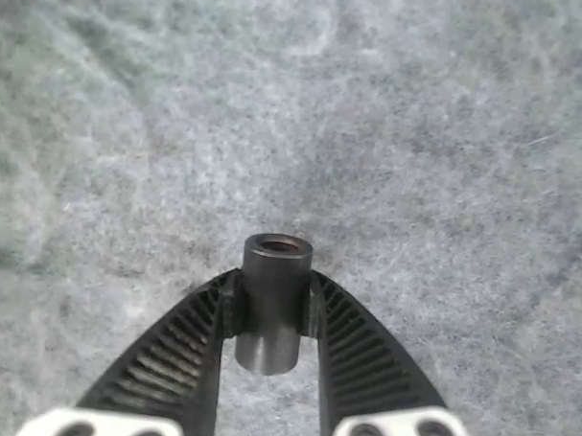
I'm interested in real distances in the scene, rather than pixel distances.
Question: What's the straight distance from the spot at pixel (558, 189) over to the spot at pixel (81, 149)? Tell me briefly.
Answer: About 152 mm.

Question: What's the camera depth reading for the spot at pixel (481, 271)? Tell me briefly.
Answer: That's 144 mm.

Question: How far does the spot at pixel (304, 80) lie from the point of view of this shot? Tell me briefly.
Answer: Roughly 131 mm.

